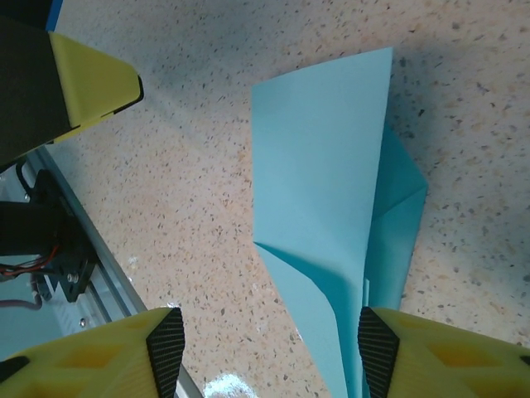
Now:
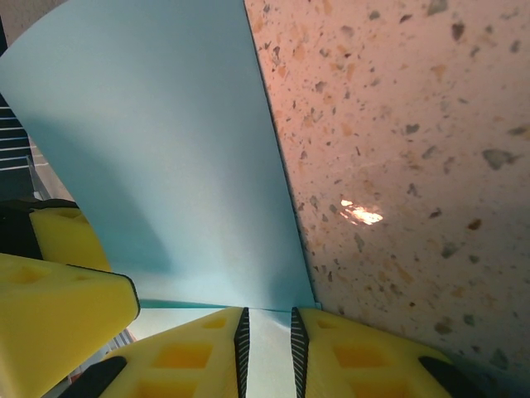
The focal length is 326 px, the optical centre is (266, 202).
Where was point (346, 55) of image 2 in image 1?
[508, 138]
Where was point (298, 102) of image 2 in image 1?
[465, 151]
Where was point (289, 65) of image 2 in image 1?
[466, 131]
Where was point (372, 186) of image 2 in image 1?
[504, 203]
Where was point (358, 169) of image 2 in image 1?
[497, 193]
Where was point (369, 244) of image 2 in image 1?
[492, 232]
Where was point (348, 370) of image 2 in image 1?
on the gripper
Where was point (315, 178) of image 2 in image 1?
[463, 193]
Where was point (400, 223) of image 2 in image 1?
[517, 223]
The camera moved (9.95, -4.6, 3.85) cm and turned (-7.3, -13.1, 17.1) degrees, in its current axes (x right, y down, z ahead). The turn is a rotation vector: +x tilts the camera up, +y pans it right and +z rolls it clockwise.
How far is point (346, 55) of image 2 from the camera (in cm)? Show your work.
Same point in image 1: (508, 138)
Lens distortion: small
With the camera's turn undone = (508, 138) rotated by (7.3, 13.1, -17.1) degrees = (620, -31)
Parallax in x = 620 - 346 = 274 px
Pixels from centre = 620 - 266 = 354 px
Depth = (focal length * move right - pixels from centre * move ahead) / parallax = (326 * 9.95 - 354 * 3.85) / 274 = (3243.7 - 1362.9) / 274 = 1880.8 / 274 = 6.9 cm
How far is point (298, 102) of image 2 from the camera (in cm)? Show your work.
Same point in image 1: (465, 151)
Lens distortion: small
With the camera's turn undone = (465, 151) rotated by (7.3, 13.1, -17.1) degrees = (559, 10)
Parallax in x = 559 - 298 = 261 px
Pixels from centre = 559 - 266 = 293 px
Depth = (focal length * move right - pixels from centre * move ahead) / parallax = (326 * 9.95 - 293 * 3.85) / 261 = (3243.7 - 1128.05) / 261 = 2115.65 / 261 = 8.1 cm
